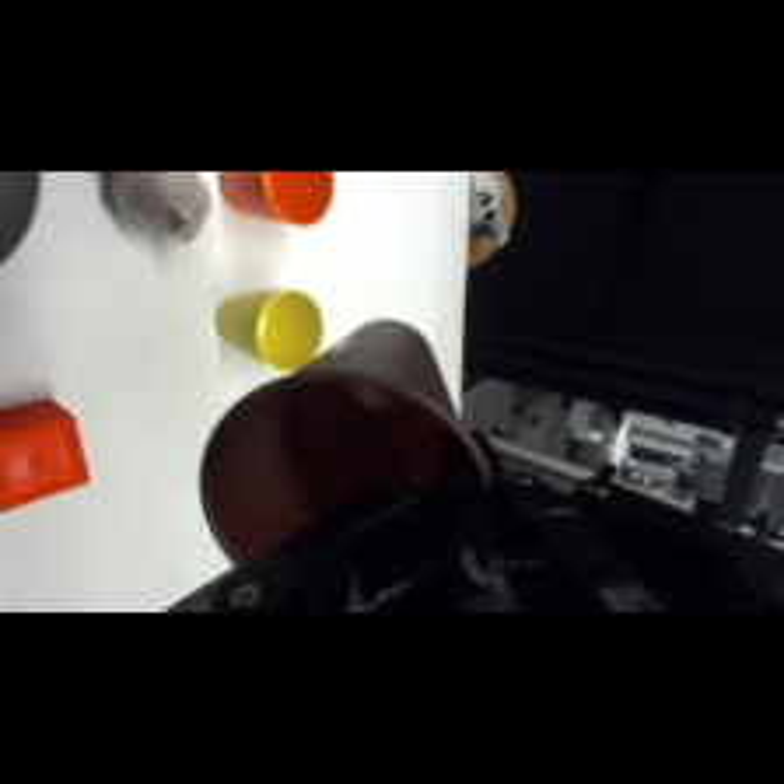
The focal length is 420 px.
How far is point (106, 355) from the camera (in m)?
0.36
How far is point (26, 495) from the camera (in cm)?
29.8
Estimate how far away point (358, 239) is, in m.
0.55
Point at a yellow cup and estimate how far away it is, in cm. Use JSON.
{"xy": [285, 330], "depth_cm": 46.3}
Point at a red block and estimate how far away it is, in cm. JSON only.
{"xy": [43, 456], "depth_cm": 30.2}
